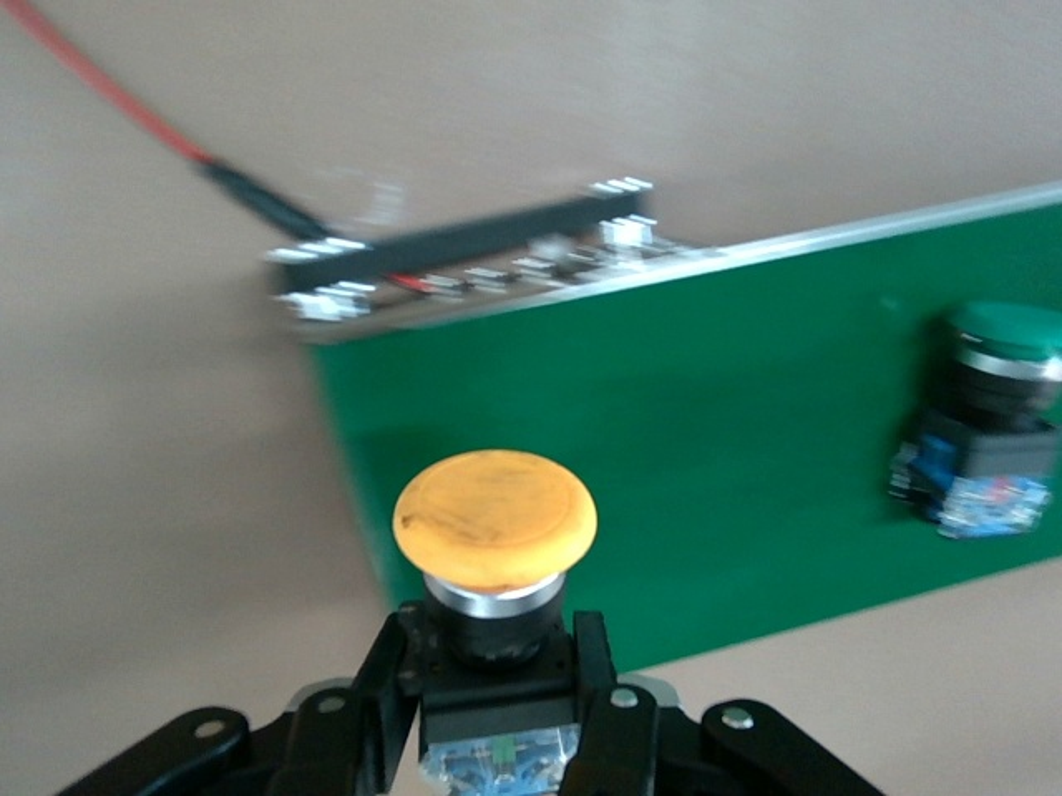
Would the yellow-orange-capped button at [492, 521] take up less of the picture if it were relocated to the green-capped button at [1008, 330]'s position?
yes
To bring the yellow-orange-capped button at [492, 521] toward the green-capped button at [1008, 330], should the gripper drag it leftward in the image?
no
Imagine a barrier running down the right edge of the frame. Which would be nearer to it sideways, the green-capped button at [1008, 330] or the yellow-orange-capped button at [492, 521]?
the green-capped button
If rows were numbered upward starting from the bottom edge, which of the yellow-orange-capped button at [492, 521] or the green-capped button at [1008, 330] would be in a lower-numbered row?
the yellow-orange-capped button
